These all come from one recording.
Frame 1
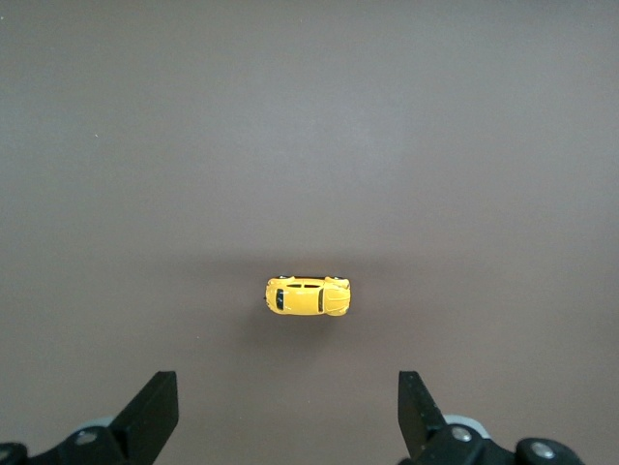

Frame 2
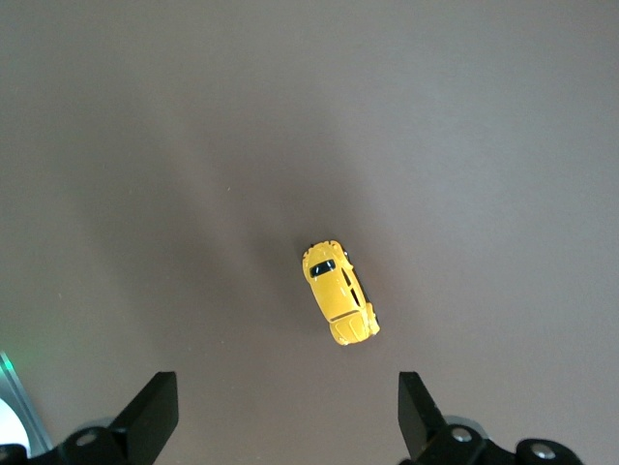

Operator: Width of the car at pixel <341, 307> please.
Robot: 4.6 centimeters
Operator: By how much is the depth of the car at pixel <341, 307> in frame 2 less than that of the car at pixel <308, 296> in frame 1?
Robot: 9.8 centimeters
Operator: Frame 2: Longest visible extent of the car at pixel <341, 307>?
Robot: 10.6 centimeters
